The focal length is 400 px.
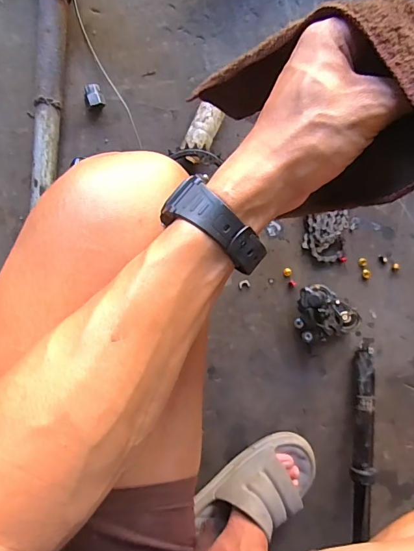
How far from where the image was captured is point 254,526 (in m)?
0.575

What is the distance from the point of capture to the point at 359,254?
2.210 ft

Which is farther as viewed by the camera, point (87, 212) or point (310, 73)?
point (87, 212)

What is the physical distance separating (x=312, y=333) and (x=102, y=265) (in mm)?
455

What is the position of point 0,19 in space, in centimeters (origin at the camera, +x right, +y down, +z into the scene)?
(-29.5, -36.7, 57.2)

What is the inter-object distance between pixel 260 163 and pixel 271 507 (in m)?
0.563

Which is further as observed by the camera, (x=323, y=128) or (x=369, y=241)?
(x=369, y=241)

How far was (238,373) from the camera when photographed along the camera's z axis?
2.150ft

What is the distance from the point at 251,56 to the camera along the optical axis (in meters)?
0.315

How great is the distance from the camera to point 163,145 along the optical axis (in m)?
0.612

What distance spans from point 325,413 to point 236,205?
0.572 m

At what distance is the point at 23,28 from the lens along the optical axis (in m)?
0.574

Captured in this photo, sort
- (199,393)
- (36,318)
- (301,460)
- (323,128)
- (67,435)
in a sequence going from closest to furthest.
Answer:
(67,435) → (323,128) → (36,318) → (199,393) → (301,460)

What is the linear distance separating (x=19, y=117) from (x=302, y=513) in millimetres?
781

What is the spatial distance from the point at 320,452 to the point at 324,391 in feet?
0.361

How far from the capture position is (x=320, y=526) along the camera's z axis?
68.7 cm

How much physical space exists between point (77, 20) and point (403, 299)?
0.670 m

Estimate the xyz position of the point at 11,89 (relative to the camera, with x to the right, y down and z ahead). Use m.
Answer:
(-0.283, -0.269, 0.578)

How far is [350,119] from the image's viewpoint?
8.48 inches

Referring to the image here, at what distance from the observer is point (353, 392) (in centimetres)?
67.8

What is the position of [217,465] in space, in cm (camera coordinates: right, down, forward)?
(1.7, 31.2, 65.7)

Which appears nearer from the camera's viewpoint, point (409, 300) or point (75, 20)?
point (75, 20)

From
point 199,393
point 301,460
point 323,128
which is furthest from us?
point 301,460
